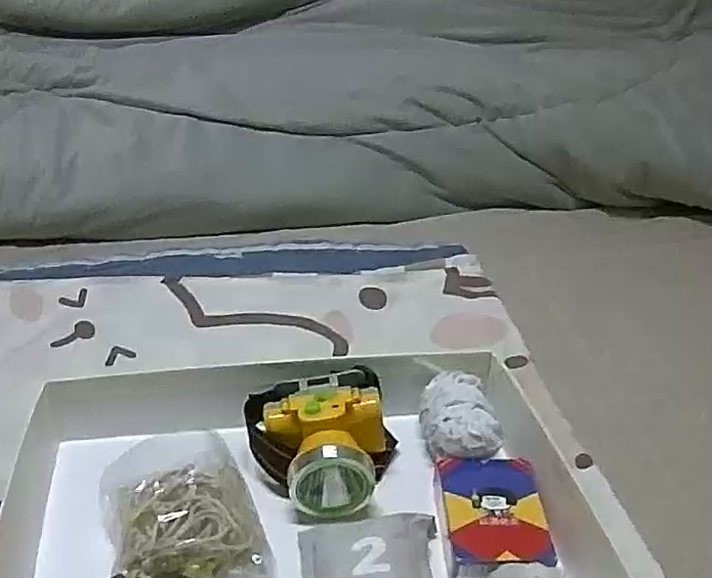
- Any idea how far the rumpled grey duvet at (293, 104) is from the yellow headlamp at (330, 443)?
a: 52.9 cm
b: 98.0 cm
- a
- Give me the depth of the shallow white box at (14, 515).
a: 78.3 cm
b: 19.2 cm
c: 158.4 cm
d: 38.7 cm
- d
- Based on this photo, what's the distance between the shallow white box at (14, 515) and the spot at pixel (25, 521)?
- 1.5 cm.
- Which one is less deep in the scene, the rumpled grey duvet at (293, 104) or the spot at pixel (25, 521)?
a: the spot at pixel (25, 521)
b: the rumpled grey duvet at (293, 104)
- a
- What's the range from the camera to the yellow headlamp at (330, 443)?
a: 27.4 cm
b: 43.6 cm
c: 17.2 cm
- b
- The spot at pixel (466, 42) is how far from the camera?
a: 106.7 cm
b: 26.4 cm
c: 53.0 cm
d: 214.8 cm
- a
- What distance is the spot at pixel (72, 16) from the camera at?
a: 47.0 cm
b: 21.9 cm
c: 10.2 cm
d: 100.5 cm
- d
- Is the separation between the spot at pixel (365, 205) and the camera under 49 cm?
a: No
b: Yes
- a
